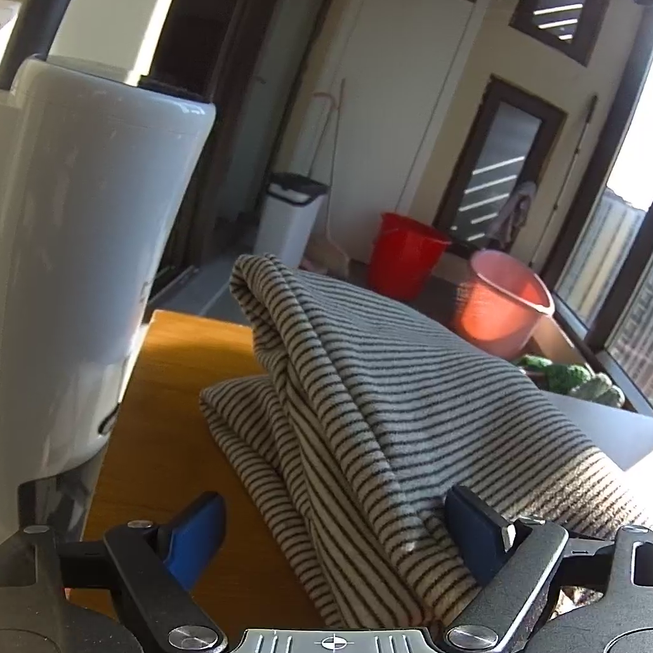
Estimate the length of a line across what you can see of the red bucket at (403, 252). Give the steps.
Physical size ≈ 28.5 cm
Opposite edges: (373, 248), (433, 268)
Apparent size = √((433 - 373)² + (268 - 248)²) = 63 px
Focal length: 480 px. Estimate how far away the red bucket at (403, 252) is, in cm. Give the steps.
Depth = focal length × physical size / apparent size = 480 × 28.5 / 63 = 217.1 cm
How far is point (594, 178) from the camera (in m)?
2.01
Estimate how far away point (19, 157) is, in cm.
16.0
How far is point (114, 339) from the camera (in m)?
0.24
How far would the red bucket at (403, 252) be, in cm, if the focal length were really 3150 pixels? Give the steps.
Depth = focal length × physical size / apparent size = 3150 × 28.5 / 63 = 1425.0 cm
